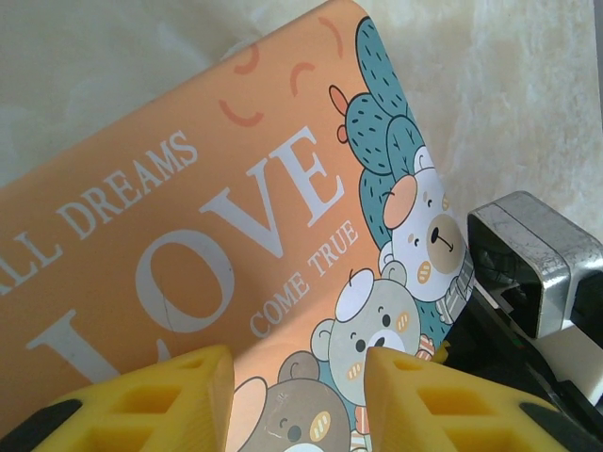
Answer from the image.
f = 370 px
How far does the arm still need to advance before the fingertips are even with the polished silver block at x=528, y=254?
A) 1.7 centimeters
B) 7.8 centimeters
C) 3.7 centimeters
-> C
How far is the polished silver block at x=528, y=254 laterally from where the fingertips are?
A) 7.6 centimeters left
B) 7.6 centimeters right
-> B
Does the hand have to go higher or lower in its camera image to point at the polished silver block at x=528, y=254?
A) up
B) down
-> A
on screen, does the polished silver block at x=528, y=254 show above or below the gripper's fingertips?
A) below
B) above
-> B
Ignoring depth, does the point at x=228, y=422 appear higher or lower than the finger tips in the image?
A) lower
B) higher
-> A
